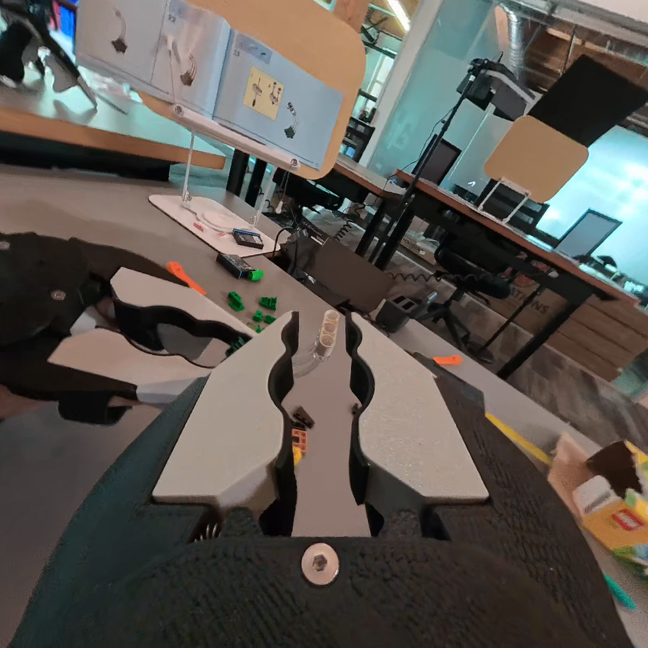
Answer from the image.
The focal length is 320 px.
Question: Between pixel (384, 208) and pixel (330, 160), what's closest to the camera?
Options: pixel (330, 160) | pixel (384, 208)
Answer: pixel (330, 160)

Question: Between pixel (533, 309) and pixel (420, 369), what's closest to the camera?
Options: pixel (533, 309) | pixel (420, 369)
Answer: pixel (420, 369)

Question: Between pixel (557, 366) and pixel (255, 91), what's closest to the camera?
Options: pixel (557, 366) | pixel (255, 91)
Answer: pixel (255, 91)

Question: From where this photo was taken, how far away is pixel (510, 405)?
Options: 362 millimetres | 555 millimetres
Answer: 555 millimetres

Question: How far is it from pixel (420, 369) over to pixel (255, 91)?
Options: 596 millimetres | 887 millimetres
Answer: 596 millimetres

